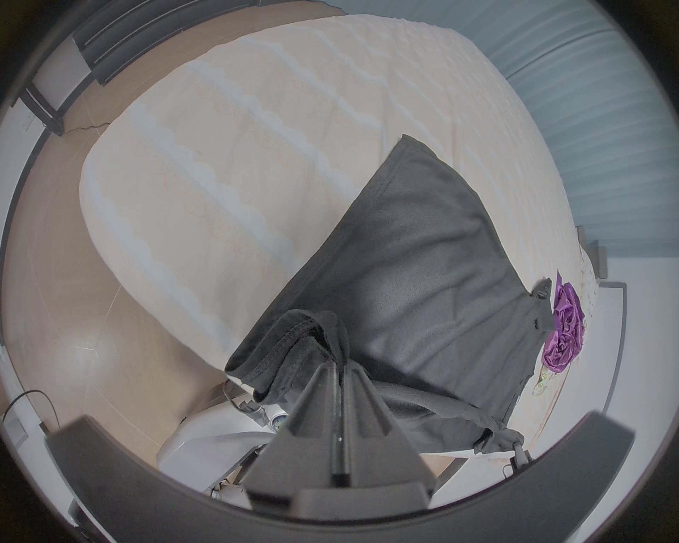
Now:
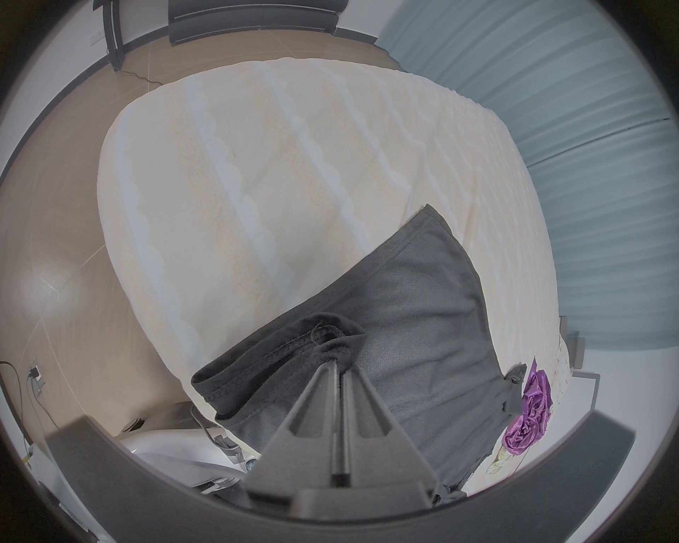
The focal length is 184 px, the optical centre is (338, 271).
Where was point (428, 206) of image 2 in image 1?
[404, 136]
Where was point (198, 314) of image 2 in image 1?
[217, 303]
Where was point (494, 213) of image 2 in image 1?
[480, 129]
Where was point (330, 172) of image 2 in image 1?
[294, 134]
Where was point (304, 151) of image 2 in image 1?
[263, 124]
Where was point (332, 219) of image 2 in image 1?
[310, 177]
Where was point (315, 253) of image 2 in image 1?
[304, 213]
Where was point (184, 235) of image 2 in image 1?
[181, 239]
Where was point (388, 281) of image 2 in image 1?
[383, 219]
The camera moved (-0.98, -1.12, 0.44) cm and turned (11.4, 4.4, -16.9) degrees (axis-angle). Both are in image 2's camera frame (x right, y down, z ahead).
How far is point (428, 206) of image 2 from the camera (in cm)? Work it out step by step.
In image 1: (404, 136)
Lens distortion: too large to triangulate
Depth by eye ≈ 19.7 cm
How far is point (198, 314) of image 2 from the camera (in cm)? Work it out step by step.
In image 1: (217, 303)
Lens distortion: too large to triangulate
Depth by eye ≈ 10.3 cm
